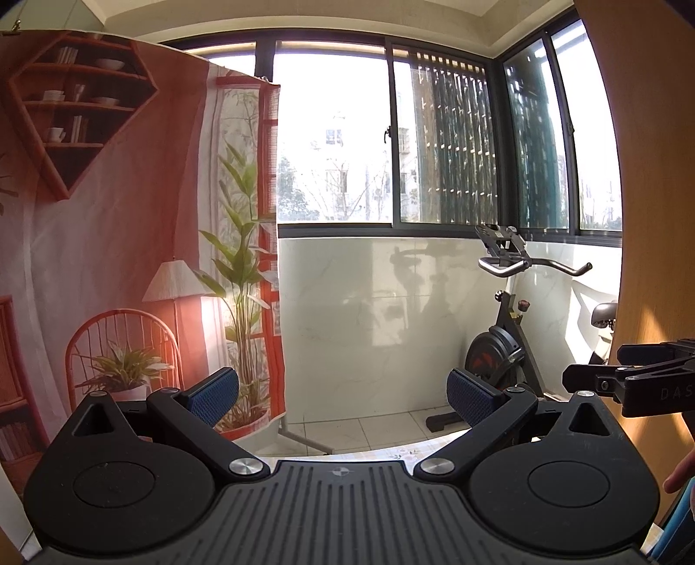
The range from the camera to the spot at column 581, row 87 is 95.6 centimetres.
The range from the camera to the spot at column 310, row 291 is 151.0 centimetres.
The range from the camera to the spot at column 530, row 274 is 140.4 centimetres.
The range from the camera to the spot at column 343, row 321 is 156.6 centimetres.
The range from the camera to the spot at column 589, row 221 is 111.9 centimetres.
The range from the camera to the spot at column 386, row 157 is 163.6 centimetres.
